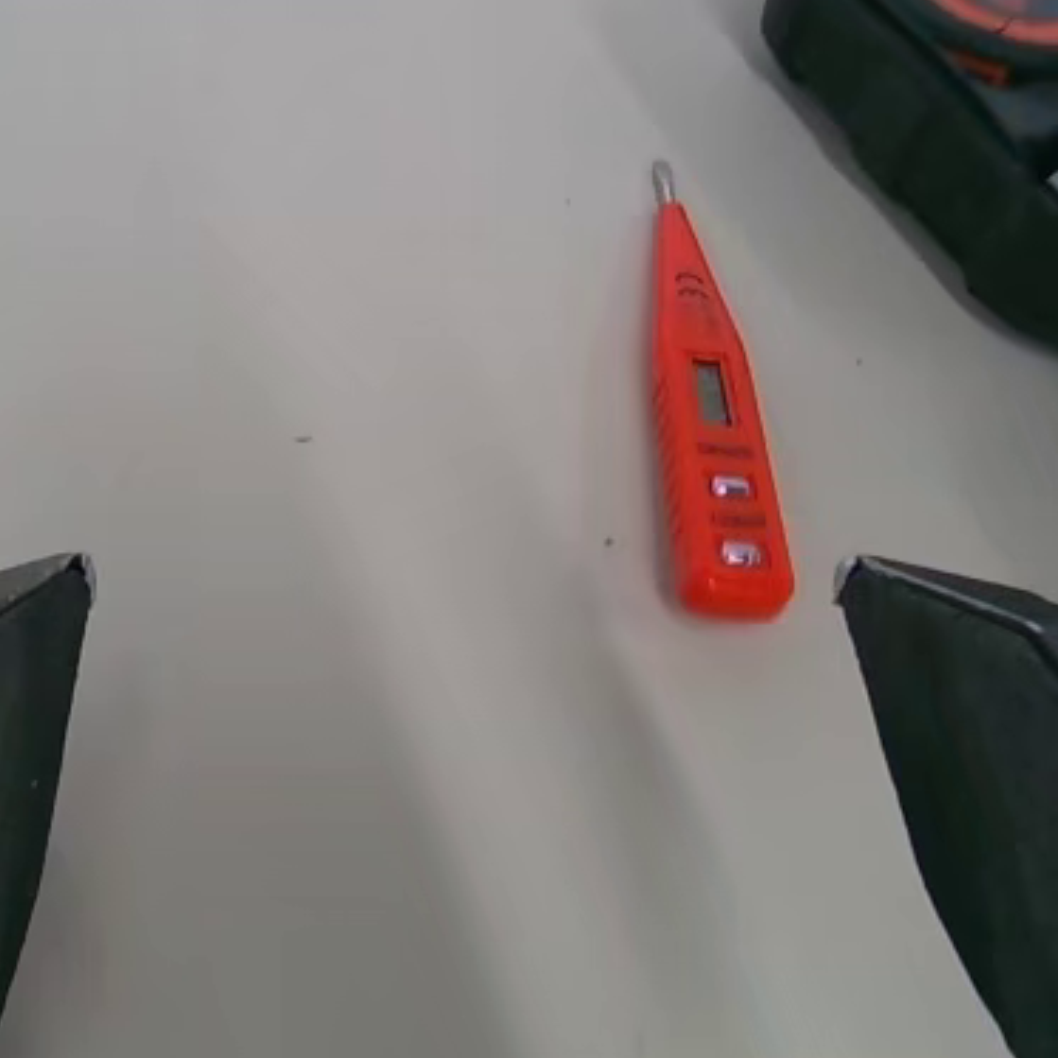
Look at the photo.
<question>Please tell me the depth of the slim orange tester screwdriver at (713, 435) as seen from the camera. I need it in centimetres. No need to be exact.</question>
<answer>I'd say 18cm.</answer>
